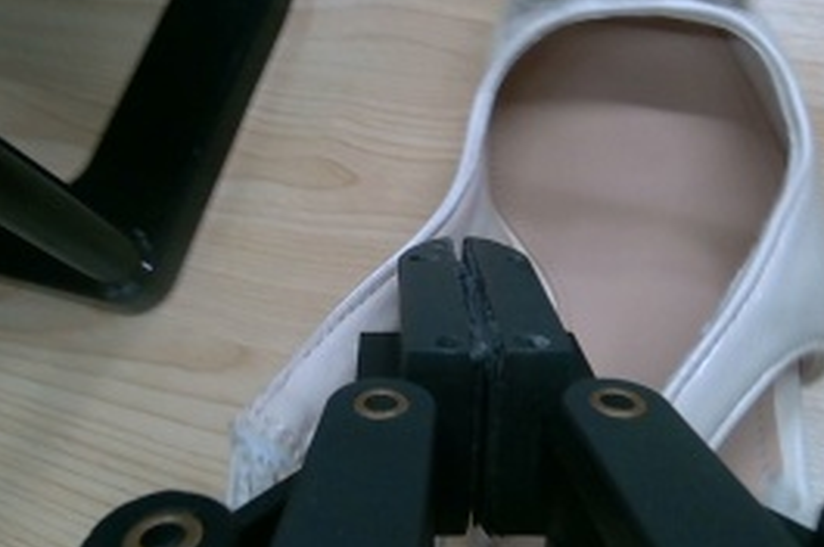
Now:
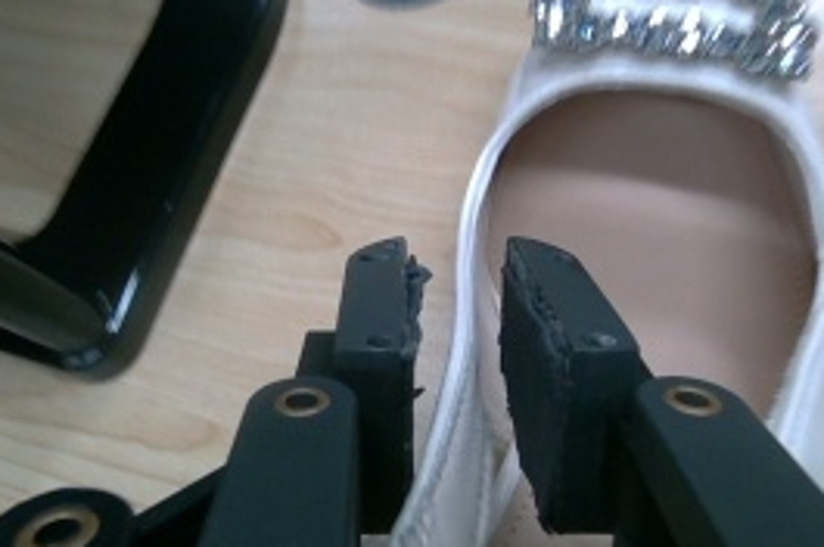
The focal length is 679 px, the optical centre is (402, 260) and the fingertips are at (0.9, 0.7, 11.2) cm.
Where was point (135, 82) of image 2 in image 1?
[161, 41]
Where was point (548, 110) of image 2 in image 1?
[534, 48]
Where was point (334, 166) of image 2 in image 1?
[348, 111]
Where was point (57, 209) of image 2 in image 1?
[91, 161]
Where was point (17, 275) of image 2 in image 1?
[66, 207]
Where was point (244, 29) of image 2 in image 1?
out of view
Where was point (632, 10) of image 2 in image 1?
out of view
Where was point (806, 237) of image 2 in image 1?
[778, 141]
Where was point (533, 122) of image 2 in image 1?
[522, 61]
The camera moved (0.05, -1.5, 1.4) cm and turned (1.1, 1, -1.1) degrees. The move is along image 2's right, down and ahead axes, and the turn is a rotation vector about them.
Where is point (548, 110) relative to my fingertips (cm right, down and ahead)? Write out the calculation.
Same point in image 1: (534, 48)
Lens distortion: small
Without the rotation = (534, 48) rotated by (-1.1, -1, 1.1) degrees = (525, 65)
Shift in y = 65 - 110 = -45 px
Pixels from centre = 65 - 260 = -195 px
Depth = (focal length * move down - pixels from centre * move ahead) / shift = (679 * (-1.5) - (-195) * 1.4) / (-45) = (-1018.5 - (-273)) / (-45) = -745.5 / (-45) = 16.6 cm
Right of the camera = (x - centre x) * depth / focal length = (548 - 402) * 16.6 / 679 = 3.6 cm
Down from the camera = (y - centre y) * depth / focal length = (110 - 260) * 16.6 / 679 = -3.7 cm
Offset = (right, down, depth) - fingertips = (3.6, -3.7, 16.6) - (0.9, 0.7, 11.2) = (2.7, -4.4, 5.4) cm
Would the fingertips close on that exact spot? no
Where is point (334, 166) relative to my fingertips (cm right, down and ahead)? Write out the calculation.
Same point in image 1: (348, 111)
Lens distortion: small
Without the rotation = (348, 111) rotated by (-1.1, -1, 1.1) degrees = (339, 123)
Shift in y = 123 - 166 = -43 px
Pixels from centre = 123 - 260 = -137 px
Depth = (focal length * move down - pixels from centre * move ahead) / shift = (679 * (-1.5) - (-137) * 1.4) / (-43) = (-1018.5 - (-191.8)) / (-43) = -826.7 / (-43) = 19.2 cm
Right of the camera = (x - centre x) * depth / focal length = (334 - 402) * 19.2 / 679 = -1.9 cm
Down from the camera = (y - centre y) * depth / focal length = (166 - 260) * 19.2 / 679 = -2.7 cm
Offset = (right, down, depth) - fingertips = (-1.9, -2.7, 19.2) - (0.9, 0.7, 11.2) = (-2.8, -3.4, 8.0) cm
Would the fingertips close on that exact spot? no
